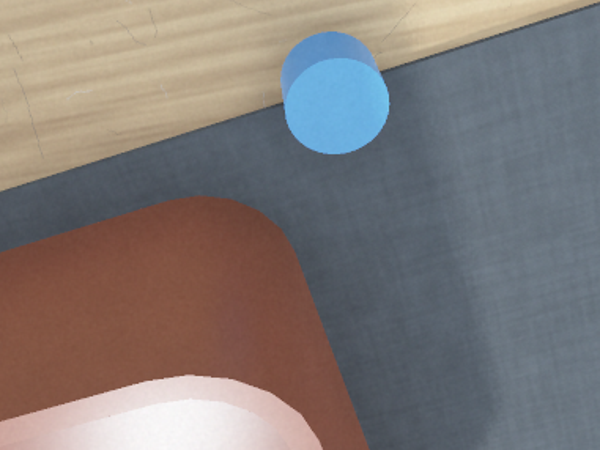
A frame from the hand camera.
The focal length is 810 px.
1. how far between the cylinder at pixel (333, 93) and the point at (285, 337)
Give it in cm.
The segment joining the cylinder at pixel (333, 93) and the point at (285, 337) has a length of 7.1 centimeters.
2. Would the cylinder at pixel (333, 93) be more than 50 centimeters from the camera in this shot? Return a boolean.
false
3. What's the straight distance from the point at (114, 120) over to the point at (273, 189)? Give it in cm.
The Euclidean distance from the point at (114, 120) to the point at (273, 189) measures 5.8 centimeters.
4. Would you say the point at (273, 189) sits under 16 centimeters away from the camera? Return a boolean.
false
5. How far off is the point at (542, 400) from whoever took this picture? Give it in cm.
Looking through the camera, the point at (542, 400) is about 33.4 centimeters away.
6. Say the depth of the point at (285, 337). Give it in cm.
Seen from the camera, the point at (285, 337) lies at a depth of 22.9 centimeters.
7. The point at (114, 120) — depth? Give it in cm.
As far as I can tell, the point at (114, 120) is 25.8 centimeters from the camera.
